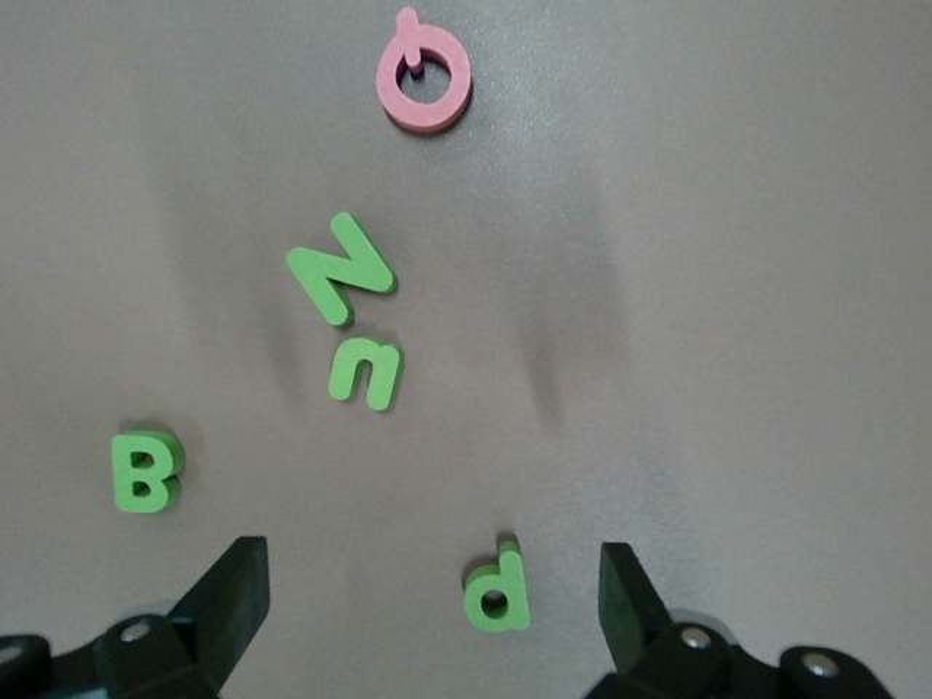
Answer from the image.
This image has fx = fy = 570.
1. how far r the fingers from the small green letter at column 147, row 457
[centimeters]
Close to 13.5 cm.
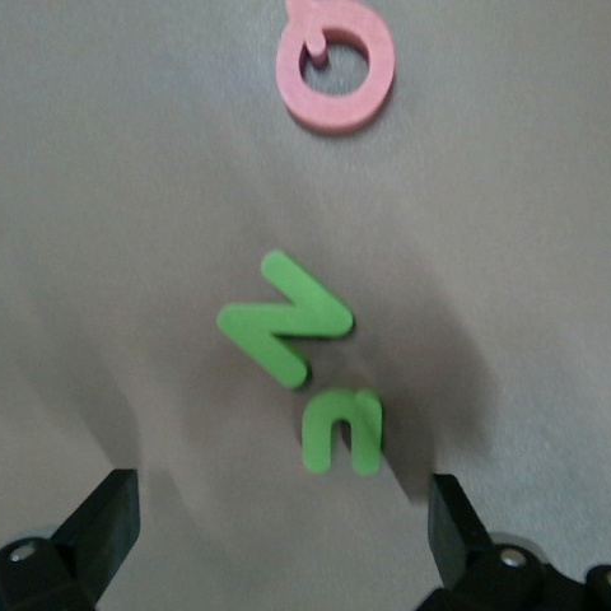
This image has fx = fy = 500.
2. how far r the fingers from the smaller green letter at column 332, row 406
[centimeters]
Close to 4.2 cm.
